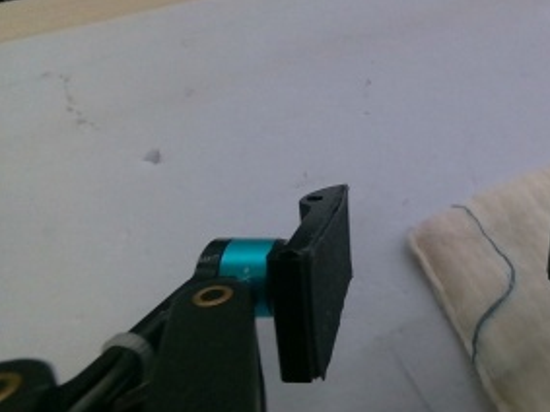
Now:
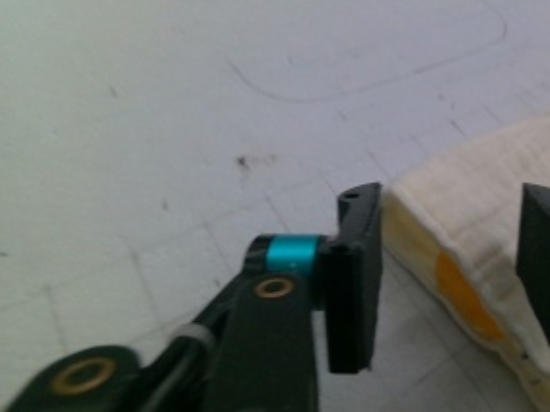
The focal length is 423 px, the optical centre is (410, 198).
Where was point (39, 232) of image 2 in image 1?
out of view
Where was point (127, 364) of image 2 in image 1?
on the gripper
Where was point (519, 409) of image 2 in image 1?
out of view
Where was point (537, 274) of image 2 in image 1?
on the gripper
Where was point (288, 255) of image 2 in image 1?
on the gripper
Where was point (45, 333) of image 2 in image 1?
out of view
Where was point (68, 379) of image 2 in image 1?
on the gripper
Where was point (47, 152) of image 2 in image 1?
out of view
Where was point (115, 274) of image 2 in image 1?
out of view
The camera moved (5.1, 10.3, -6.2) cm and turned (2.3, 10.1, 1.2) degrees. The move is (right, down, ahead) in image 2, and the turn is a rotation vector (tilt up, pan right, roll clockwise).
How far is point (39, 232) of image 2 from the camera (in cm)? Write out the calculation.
Match in image 1: out of view, so can't triangulate
Estimated depth ≈ 11.7 cm
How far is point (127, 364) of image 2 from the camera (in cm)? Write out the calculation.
Match in image 1: it moves with the camera, so can't triangulate
Estimated depth ≈ 5.3 cm
